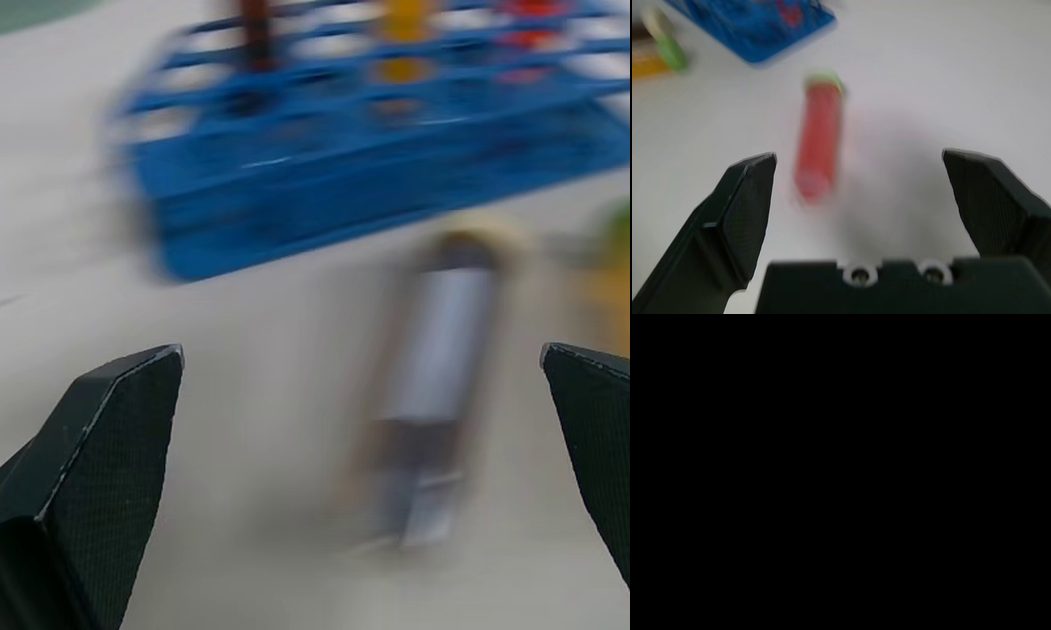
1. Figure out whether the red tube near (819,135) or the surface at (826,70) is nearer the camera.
The red tube near (819,135).
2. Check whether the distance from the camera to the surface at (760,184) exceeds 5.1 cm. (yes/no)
Yes.
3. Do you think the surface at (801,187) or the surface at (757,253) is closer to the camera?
The surface at (757,253).
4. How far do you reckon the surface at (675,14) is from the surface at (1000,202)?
40.5 cm.
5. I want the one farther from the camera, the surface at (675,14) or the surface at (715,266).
The surface at (675,14).
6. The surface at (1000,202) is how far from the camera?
6.9 cm.
